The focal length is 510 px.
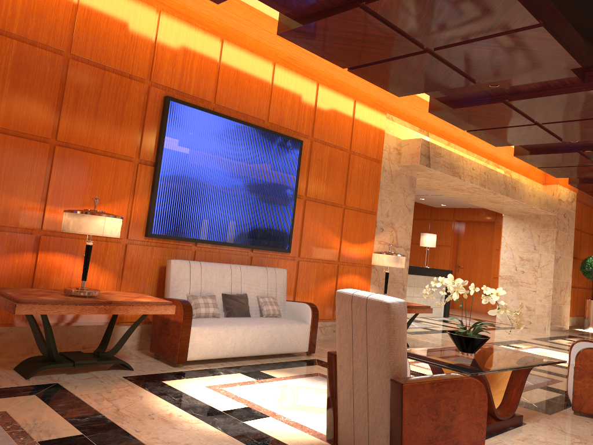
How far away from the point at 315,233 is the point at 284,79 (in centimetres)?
205

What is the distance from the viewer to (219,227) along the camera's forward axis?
5714 millimetres

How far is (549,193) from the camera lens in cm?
1254

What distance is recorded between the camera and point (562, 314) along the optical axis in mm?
12632

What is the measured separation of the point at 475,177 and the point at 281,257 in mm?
4701

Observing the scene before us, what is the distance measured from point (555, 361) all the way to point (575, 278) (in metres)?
11.5

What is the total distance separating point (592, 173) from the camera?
9845mm

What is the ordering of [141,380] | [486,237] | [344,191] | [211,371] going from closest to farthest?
[141,380], [211,371], [344,191], [486,237]

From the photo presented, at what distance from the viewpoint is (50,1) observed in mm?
4496

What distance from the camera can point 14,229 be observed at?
14.2 feet

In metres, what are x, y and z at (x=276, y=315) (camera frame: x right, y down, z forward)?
(-0.22, 1.26, 5.71)

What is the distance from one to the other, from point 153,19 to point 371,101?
3.66 metres

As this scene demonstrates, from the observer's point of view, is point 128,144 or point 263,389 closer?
point 263,389

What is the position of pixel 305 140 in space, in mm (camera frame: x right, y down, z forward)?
(118, -806, 6736)

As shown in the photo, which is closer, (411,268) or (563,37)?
(563,37)

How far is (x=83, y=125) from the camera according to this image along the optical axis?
4.70m

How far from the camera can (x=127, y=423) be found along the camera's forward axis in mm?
3110

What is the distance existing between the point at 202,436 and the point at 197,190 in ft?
9.65

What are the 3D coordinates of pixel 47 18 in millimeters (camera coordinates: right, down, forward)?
(-2175, -1597, 4477)

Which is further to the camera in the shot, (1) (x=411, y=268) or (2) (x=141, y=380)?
(1) (x=411, y=268)

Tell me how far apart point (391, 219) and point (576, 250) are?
887cm

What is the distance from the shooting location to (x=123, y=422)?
313 centimetres

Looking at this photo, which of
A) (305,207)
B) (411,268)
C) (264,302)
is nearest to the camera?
(264,302)
